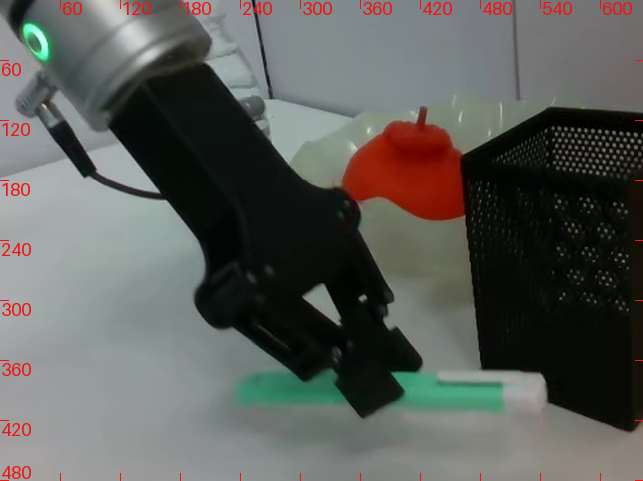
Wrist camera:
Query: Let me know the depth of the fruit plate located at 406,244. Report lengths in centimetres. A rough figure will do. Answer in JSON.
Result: {"answer_cm": 45}
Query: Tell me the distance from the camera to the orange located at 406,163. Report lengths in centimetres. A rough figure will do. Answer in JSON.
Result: {"answer_cm": 50}
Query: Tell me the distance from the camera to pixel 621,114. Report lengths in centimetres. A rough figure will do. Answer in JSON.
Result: {"answer_cm": 34}
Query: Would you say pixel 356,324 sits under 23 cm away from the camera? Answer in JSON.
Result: {"answer": false}
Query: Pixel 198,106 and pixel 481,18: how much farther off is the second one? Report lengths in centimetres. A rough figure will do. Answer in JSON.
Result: {"answer_cm": 36}
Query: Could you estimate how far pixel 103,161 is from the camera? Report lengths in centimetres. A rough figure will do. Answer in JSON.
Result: {"answer_cm": 82}
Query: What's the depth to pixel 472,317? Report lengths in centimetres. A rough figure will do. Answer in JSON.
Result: {"answer_cm": 42}
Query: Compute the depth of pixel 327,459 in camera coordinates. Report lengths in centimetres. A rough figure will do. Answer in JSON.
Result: {"answer_cm": 33}
